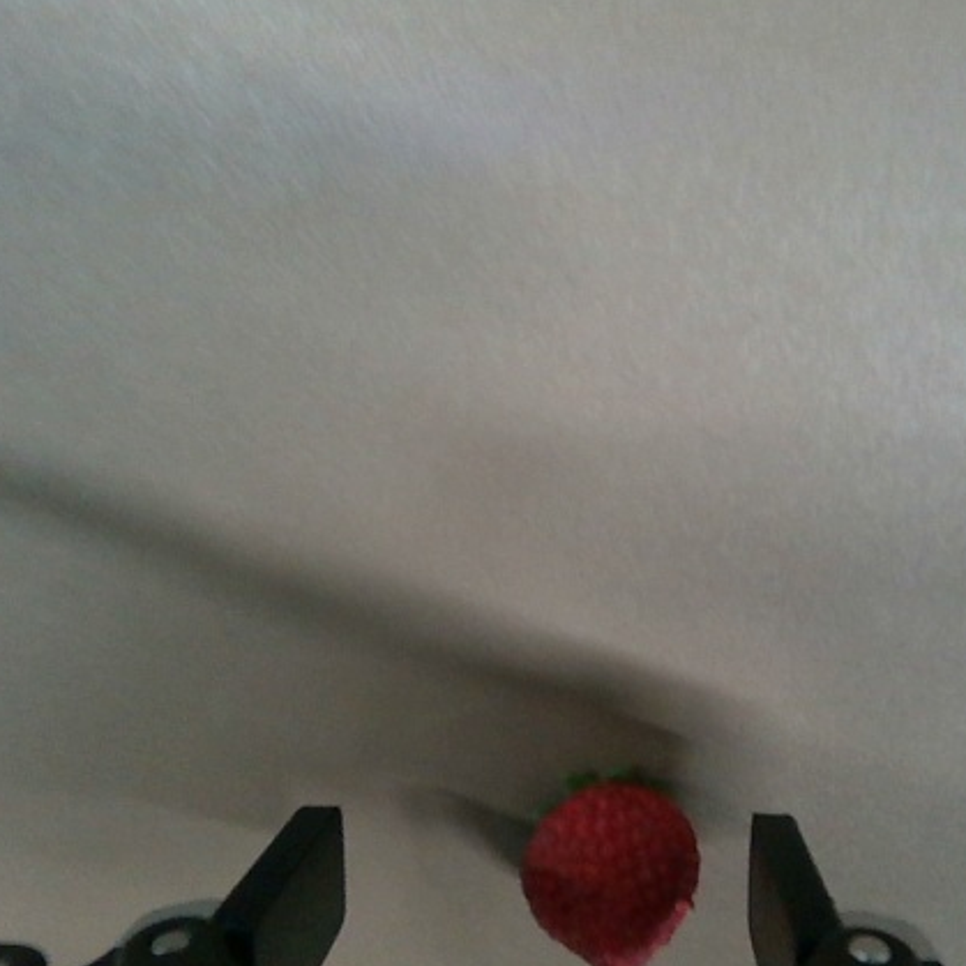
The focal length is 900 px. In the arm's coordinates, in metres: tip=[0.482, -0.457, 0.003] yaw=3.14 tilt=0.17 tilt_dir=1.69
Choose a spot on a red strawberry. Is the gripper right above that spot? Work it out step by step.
Red strawberry: pixel (612, 856)
Going straight down, the gripper lands at: (545, 880)
Error right in the image ≈ 0.012 m
Error up in the image ≈ 0.013 m
Image right, in the arm's axes = (cos(yaw), sin(yaw)) = (cos(3.14), sin(3.14)) = (-1.000, 0.002)
Image up, in the arm's axes = (-sin(yaw), cos(yaw)) = (-0.002, -1.000)
Move = error right * image right + error up * image up = 0.012 * (-1.000, 0.002) + 0.013 * (-0.002, -1.000) = (-0.012, -0.013) m
Target = tip + move = (0.482, -0.457) + (-0.012, -0.013) = (0.470, -0.470) m
Distance to move = sqrt((-0.012)^2 + (-0.013)^2) = 0.018 m
Lined up (within 0.02 m)? 0.018 < 0.02, so yes
